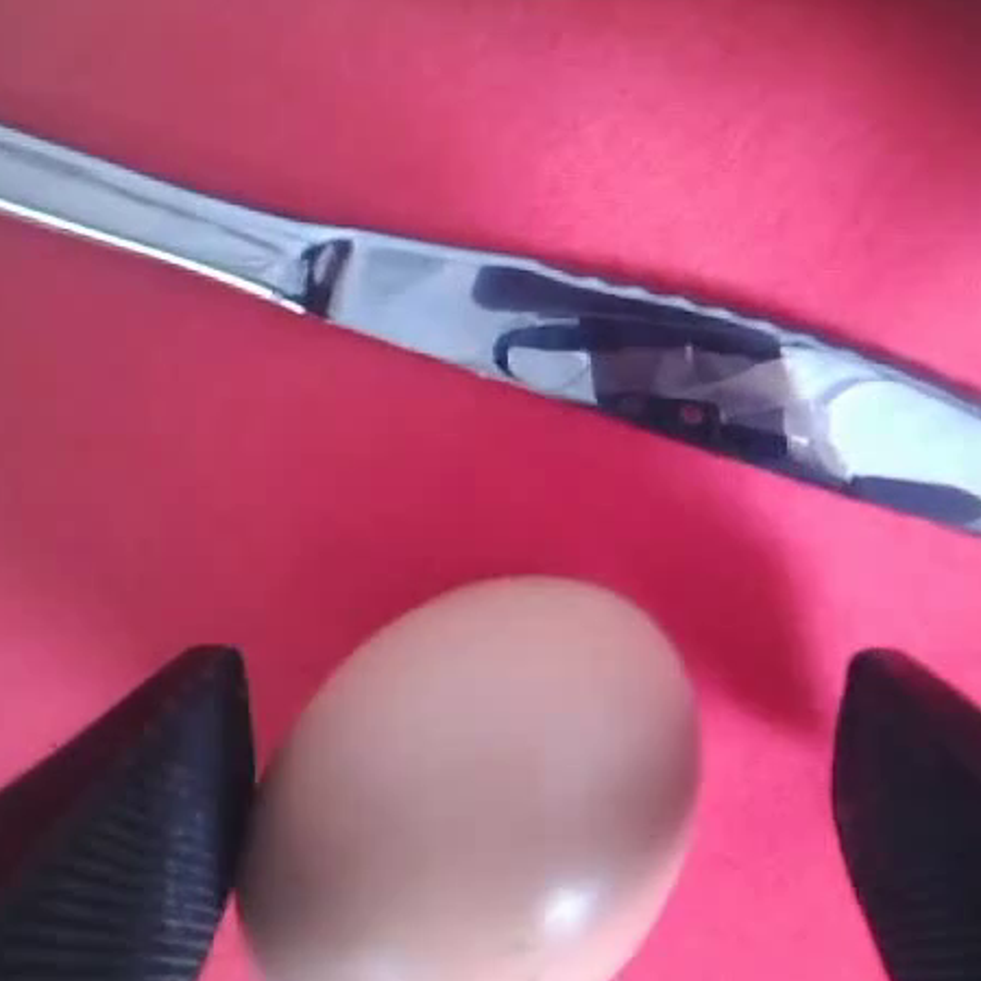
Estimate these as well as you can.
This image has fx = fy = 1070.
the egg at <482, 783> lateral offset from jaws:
Left by 0.3 in
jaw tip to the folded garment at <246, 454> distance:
Not visible
